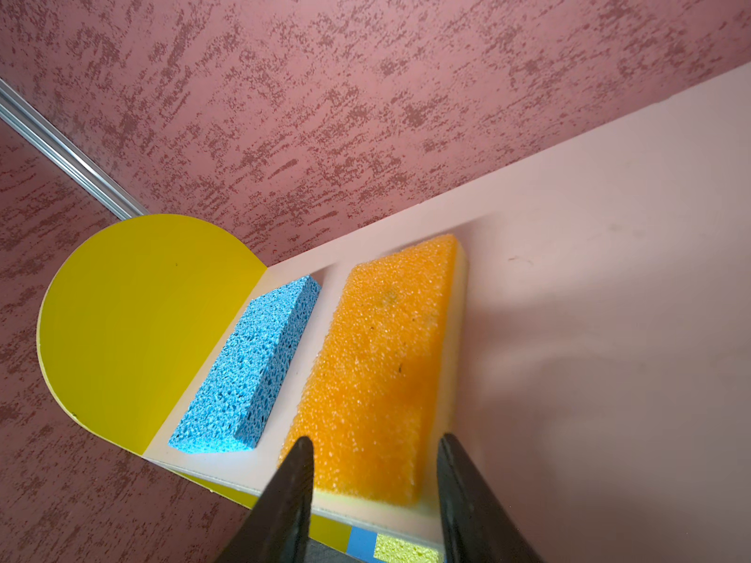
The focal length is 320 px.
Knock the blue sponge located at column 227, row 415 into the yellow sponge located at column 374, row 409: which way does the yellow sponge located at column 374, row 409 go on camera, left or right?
Right
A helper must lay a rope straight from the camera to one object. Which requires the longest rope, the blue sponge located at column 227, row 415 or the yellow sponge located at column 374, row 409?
The blue sponge
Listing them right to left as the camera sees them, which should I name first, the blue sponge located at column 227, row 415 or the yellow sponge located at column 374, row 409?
The yellow sponge
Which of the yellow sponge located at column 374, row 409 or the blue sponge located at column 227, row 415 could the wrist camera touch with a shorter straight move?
The yellow sponge
